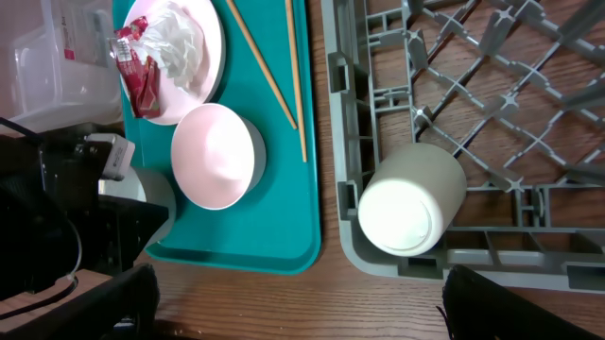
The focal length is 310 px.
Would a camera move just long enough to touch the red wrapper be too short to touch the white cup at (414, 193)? No.
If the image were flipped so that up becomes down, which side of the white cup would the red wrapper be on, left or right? Left.
